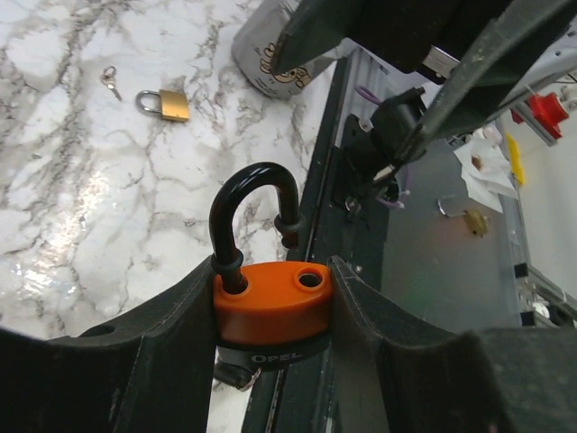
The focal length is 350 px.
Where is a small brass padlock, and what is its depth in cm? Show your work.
Location: (173, 103)
Opposite edges: (135, 100), (187, 108)
Size in the image = sqrt((187 - 135)^2 + (108 - 100)^2) = 53 px
Actual size: about 5.8 cm
Depth = focal length * actual size / size in the image = 350 * 5.8 / 53 = 38.3 cm
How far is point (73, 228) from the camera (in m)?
0.32
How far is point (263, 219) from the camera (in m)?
0.44
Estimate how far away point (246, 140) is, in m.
0.47
